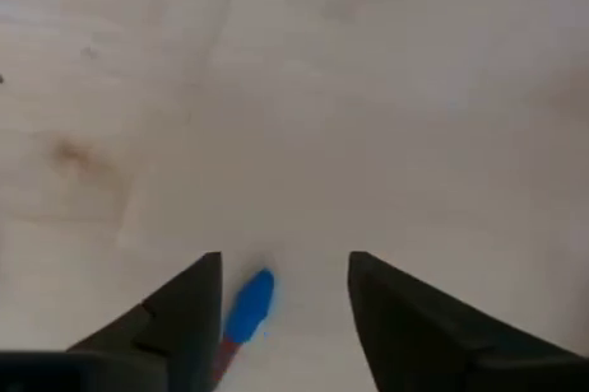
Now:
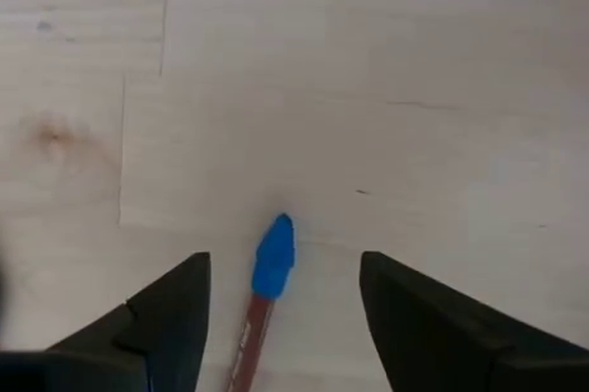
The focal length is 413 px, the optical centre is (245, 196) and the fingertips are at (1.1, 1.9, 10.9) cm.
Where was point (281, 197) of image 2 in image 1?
[268, 253]
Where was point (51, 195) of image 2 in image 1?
[56, 206]
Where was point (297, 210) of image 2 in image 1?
[279, 266]
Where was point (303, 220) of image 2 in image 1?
[283, 277]
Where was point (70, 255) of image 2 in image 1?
[59, 265]
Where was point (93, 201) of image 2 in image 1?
[95, 220]
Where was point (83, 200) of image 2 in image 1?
[85, 217]
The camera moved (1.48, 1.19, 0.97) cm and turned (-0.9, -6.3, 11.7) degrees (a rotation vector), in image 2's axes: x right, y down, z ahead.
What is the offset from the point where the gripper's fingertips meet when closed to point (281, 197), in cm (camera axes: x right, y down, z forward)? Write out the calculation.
In image 1: (268, 253)
Lens distortion: small
Corrected for the turn = (268, 253) rotated by (0.9, 6.3, -11.7) degrees = (324, 237)
Disparity in x = 324 - 281 = 43 px
Pixels from centre = 324 - 245 = 79 px
Depth = (focal length * move right - pixels from centre * move ahead) / disparity = (413 * 1.48 - 79 * 0.97) / 43 = (611.24 - 76.63) / 43 = 534.61 / 43 = 12.4 cm
Right of the camera = (x - centre x) * depth / focal length = (281 - 245) * 12.4 / 413 = 1.1 cm
Down from the camera = (y - centre y) * depth / focal length = (197 - 196) * 12.4 / 413 = 0.0 cm
Offset = (right, down, depth) - fingertips = (1.1, 0.0, 12.4) - (1.1, 1.9, 10.9) = (0.0, -1.9, 1.5) cm
Between the fingers? no
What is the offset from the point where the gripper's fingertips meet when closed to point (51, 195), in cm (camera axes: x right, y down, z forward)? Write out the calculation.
In image 1: (56, 206)
Lens distortion: small
Corrected for the turn = (56, 206) rotated by (0.9, 6.3, -11.7) degrees = (113, 231)
Disparity in x = 113 - 51 = 62 px
Pixels from centre = 113 - 245 = -132 px
Depth = (focal length * move right - pixels from centre * move ahead) / disparity = (413 * 1.48 - (-132) * 0.97) / 62 = (611.24 - (-128.04)) / 62 = 739.28 / 62 = 11.9 cm
Right of the camera = (x - centre x) * depth / focal length = (51 - 245) * 11.9 / 413 = -5.6 cm
Down from the camera = (y - centre y) * depth / focal length = (195 - 196) * 11.9 / 413 = 0.0 cm
Offset = (right, down, depth) - fingertips = (-5.6, 0.0, 11.9) - (1.1, 1.9, 10.9) = (-6.7, -1.9, 1.0) cm
Between the fingers? no
